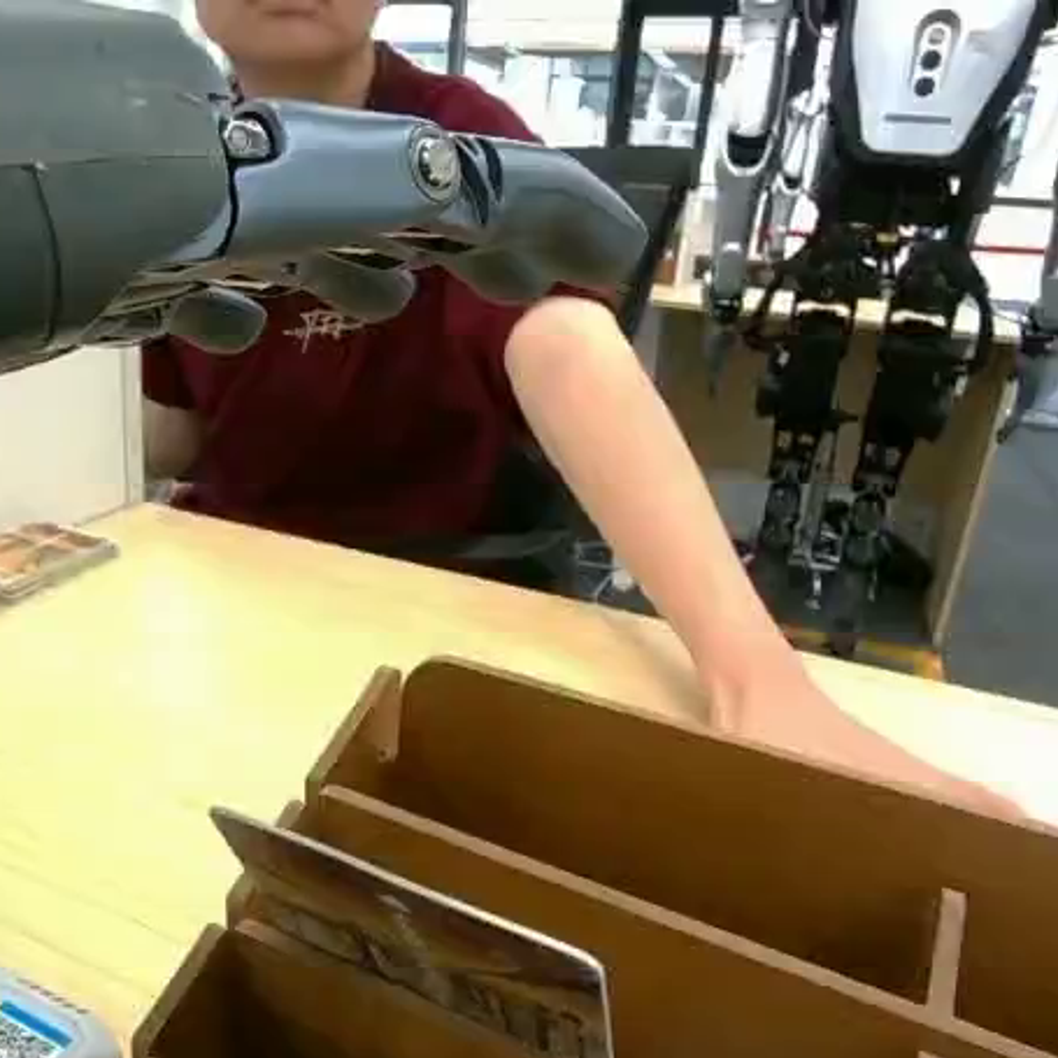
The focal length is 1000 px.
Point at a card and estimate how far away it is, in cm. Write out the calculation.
Position in the image: (424, 942)
Edge pixels: (241, 868), (610, 1029)
Size in pixels = √((610 − 241)² + (1029 − 868)²) = 403 px
Physical size ≈ 5.2 cm
Distance = focal length × physical size ÷ size in pixels = 1000 × 5.2 ÷ 403 = 12.9 cm
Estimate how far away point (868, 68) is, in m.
1.48
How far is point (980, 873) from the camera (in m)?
0.14
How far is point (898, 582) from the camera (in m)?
2.18
